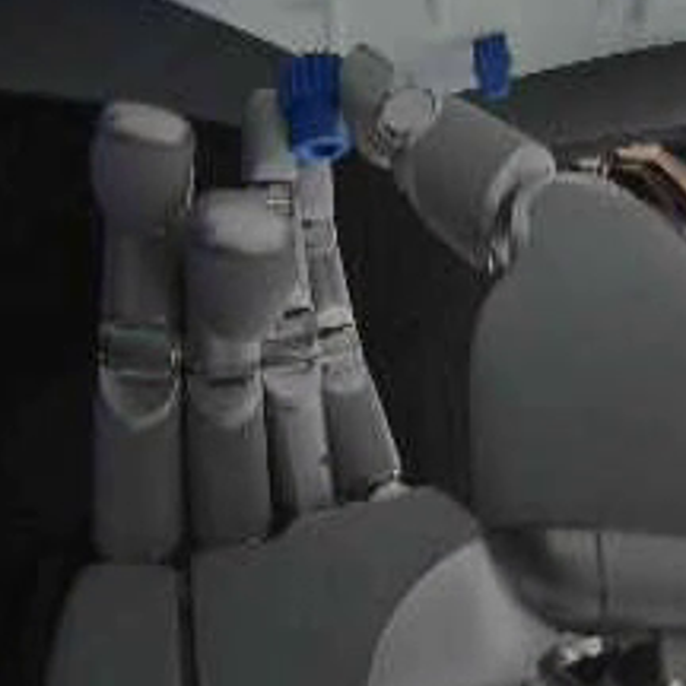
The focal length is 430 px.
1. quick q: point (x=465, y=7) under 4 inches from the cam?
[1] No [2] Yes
[1] No
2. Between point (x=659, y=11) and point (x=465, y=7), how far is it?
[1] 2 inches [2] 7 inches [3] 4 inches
[3] 4 inches
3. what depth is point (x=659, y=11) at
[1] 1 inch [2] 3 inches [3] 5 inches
[3] 5 inches
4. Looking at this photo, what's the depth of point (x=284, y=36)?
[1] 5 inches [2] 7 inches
[2] 7 inches
